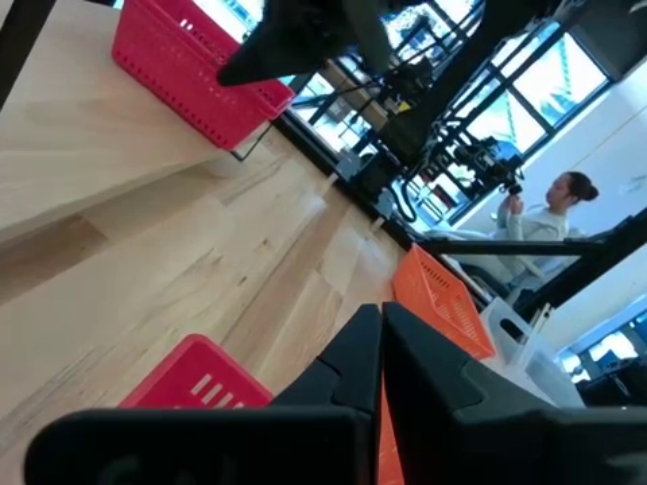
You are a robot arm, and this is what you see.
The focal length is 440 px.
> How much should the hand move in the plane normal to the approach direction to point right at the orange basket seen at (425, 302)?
The gripper should go 88 millimetres right and 175 millimetres down.
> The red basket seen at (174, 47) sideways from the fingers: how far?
Approximately 155 millimetres left.
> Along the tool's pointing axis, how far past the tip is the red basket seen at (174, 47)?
Roughly 318 millimetres.
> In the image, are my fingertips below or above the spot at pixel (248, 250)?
In the image, the fingertips are below the spot at pixel (248, 250).
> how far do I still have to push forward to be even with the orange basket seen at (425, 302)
About 354 millimetres along the axis.
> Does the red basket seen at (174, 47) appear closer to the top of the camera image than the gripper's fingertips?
Yes.
